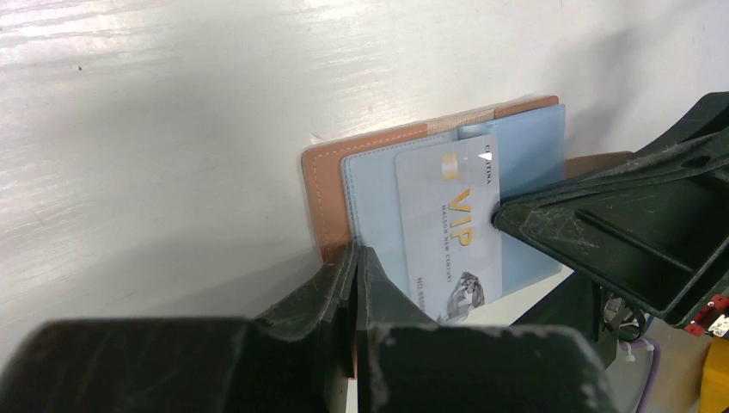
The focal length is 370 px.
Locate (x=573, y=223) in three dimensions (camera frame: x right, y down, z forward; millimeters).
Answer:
(90, 5, 164)

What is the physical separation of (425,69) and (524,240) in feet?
0.29

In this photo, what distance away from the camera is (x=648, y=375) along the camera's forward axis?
0.45 metres

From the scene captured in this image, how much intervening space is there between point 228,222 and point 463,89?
0.374 feet

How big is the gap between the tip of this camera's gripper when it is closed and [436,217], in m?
0.04

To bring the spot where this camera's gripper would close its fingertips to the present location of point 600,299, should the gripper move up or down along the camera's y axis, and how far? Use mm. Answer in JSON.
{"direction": "down", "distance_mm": 55}

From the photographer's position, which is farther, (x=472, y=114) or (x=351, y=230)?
(x=472, y=114)

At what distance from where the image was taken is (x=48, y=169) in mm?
92

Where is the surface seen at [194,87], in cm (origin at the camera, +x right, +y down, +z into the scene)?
(-5.0, -3.5, 10.6)

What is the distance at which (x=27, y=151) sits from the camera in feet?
0.29

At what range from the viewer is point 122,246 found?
0.343 feet

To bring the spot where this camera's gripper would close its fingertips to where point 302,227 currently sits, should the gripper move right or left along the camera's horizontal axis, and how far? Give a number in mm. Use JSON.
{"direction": "left", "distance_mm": 20}

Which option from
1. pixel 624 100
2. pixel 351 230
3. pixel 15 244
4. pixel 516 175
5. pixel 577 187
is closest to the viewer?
pixel 15 244

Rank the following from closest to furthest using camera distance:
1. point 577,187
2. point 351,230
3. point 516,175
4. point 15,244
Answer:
point 15,244 < point 351,230 < point 577,187 < point 516,175

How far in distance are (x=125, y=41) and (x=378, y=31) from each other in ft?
0.26

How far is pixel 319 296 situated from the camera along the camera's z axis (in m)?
0.09

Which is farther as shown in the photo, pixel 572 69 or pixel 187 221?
pixel 572 69

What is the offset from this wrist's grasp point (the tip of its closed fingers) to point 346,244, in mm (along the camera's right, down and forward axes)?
(-4, -4, -10)

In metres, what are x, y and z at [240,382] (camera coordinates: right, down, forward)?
(-0.012, 0.015, 0.033)

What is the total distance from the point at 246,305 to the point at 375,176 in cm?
6.7

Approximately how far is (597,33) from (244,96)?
21.0 cm

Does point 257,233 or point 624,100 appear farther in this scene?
point 624,100

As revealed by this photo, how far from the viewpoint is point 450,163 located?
162 mm

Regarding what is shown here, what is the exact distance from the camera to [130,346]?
3.2 cm

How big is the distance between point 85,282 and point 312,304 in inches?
2.65

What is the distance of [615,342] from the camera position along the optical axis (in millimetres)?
353

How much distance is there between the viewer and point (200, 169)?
0.366ft
